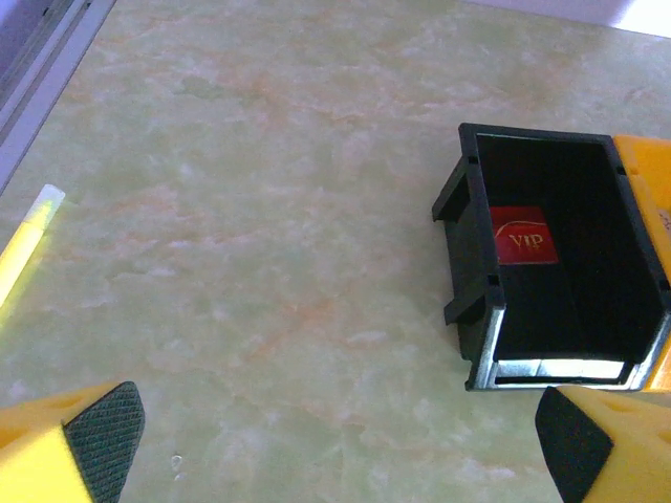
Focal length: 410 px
Input: Estimate depth: the black bin seen at 555,263. A rough figure will do. Don't use digits.
Output: Thirty-four centimetres.
Input: How far is point 406,265 from me, looking through this camera? A rough figure will do. Don't use digits.
Output: Thirty-three centimetres.
Input: For this image, determine the depth of the red VIP card seen at 522,236. A rough figure will do. Don't use digits.
Output: Thirty-five centimetres.
Input: Could you estimate how far point 397,352 is from the camera? A rough figure will do. Don't use digits.
Output: Thirty centimetres.
Input: Checking: how far is the black bin seen at 555,263 from the red VIP card seen at 522,236? A rough figure will do. Don't use digits.
Output: Three centimetres.
Input: Looking at this photo, what's the depth of point 170,173? A rough figure will do. Don't use digits.
Output: Thirty-five centimetres.
Input: Distance of point 236,218 from the lens? A rough figure will do. Don't use digits.
Output: Thirty-three centimetres.
